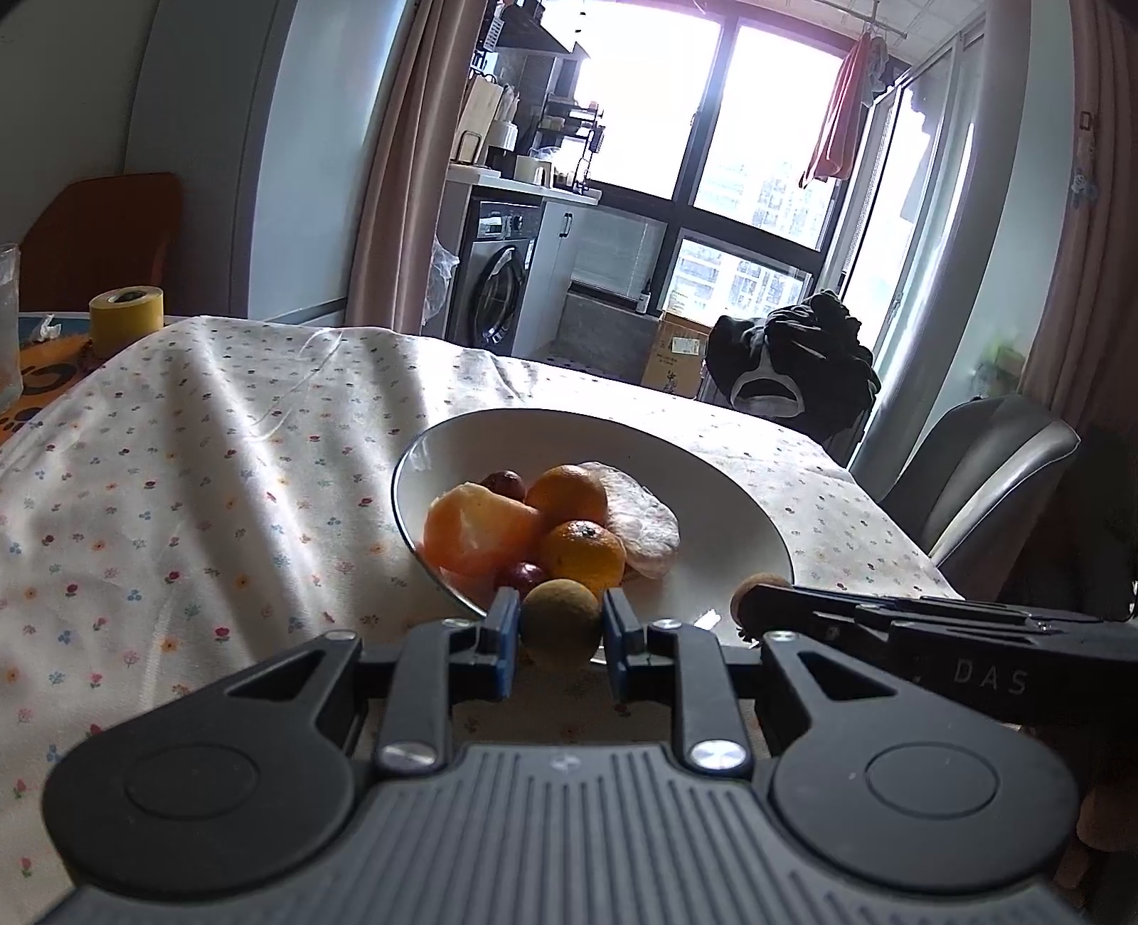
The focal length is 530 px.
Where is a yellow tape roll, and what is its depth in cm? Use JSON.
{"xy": [127, 321], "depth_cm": 33.1}
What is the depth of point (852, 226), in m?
2.037
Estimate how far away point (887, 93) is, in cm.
146.6
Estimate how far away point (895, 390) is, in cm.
112.3
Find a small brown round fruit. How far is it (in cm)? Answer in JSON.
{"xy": [559, 620], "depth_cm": 12.9}
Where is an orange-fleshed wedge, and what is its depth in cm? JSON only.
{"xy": [480, 532], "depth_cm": 20.4}
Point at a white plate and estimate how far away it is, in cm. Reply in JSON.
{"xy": [710, 492], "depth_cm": 31.6}
